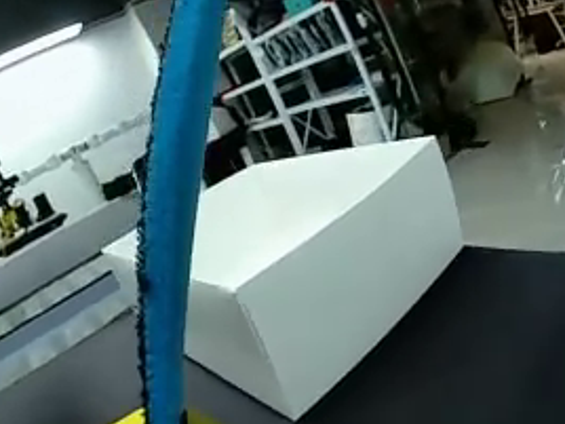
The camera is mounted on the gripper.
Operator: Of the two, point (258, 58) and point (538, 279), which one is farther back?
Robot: point (258, 58)
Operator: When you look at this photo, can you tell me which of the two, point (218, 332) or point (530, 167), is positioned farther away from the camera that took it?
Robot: point (530, 167)
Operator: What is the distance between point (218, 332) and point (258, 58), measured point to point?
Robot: approx. 13 feet
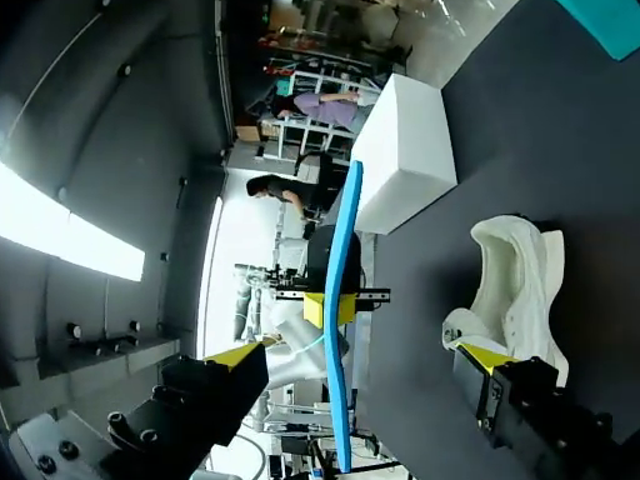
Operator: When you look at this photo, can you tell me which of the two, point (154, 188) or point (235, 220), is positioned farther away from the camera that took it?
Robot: point (235, 220)
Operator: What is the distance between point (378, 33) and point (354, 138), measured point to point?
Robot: approx. 7 feet
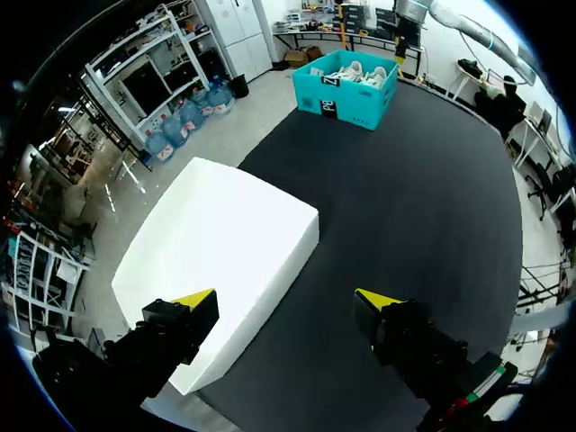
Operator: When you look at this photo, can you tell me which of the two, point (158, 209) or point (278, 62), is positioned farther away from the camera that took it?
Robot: point (278, 62)
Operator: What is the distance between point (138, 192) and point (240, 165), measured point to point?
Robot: approx. 7 feet
